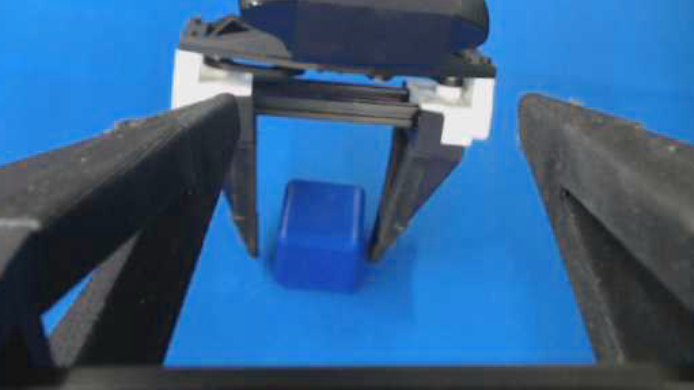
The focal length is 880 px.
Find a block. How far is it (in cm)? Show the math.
Location: (319, 235)
Opposite edges: (315, 290), (323, 182)
Size in the image = sqrt((323 - 315)^2 + (290 - 182)^2) = 108 px
Physical size ≈ 5.3 cm
Distance from the camera = focal length * physical size / size in the image = 880 * 5.3 / 108 = 43.2 cm
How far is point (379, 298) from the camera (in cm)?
44.8
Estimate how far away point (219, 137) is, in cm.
14.7
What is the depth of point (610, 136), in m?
0.13
